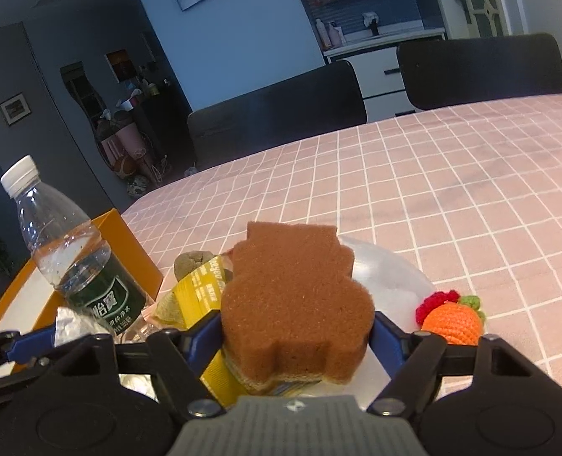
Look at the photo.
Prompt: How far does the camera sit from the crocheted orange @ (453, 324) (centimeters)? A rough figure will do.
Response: 16 cm from the camera.

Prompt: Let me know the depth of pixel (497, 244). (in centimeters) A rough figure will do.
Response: Close to 23 cm.

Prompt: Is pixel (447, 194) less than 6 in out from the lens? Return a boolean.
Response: False

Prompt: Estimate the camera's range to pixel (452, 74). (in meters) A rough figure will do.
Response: Close to 0.53 m.

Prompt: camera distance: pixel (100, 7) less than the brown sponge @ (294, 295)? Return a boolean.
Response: False

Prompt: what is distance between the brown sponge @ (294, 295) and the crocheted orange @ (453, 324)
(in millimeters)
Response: The distance is about 101 mm.

